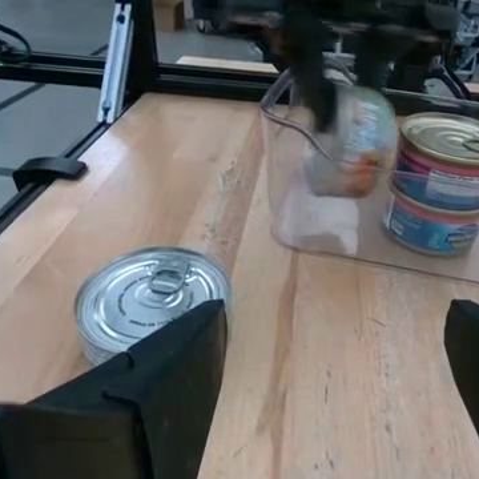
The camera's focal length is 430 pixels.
### how much to nudge the hand left or right for the lid near (451, 137)
A) left: 111 mm
B) right: 111 mm
B

### how much to nudge the hand left or right for the tin can near (341, 173)
A) left: 25 mm
B) right: 25 mm
B

### The lid near (451, 137) - up or down from the tool axis in the wrist image?
A) down
B) up
B

